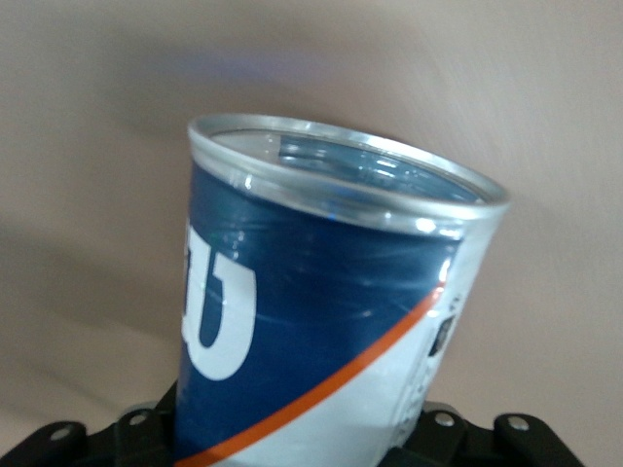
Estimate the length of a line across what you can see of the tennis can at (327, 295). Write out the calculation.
Actual size ~ 7.7 cm
Endpoints: (186, 289), (464, 302)
Size in the image = sqrt((464 - 186)**2 + (302 - 289)**2) = 278 px
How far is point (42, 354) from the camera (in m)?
0.180
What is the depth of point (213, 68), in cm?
12.6
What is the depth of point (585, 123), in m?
0.126
